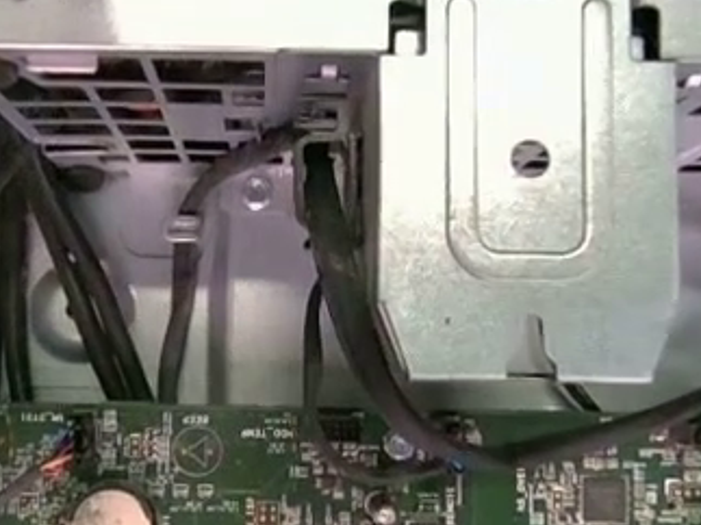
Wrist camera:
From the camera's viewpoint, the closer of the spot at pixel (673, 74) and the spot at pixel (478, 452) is the spot at pixel (673, 74).
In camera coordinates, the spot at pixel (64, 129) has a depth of 18.8 cm.
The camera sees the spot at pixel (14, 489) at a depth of 18.9 cm.
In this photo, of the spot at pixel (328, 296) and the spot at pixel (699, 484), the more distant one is the spot at pixel (699, 484).
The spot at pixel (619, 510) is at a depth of 22.0 cm.
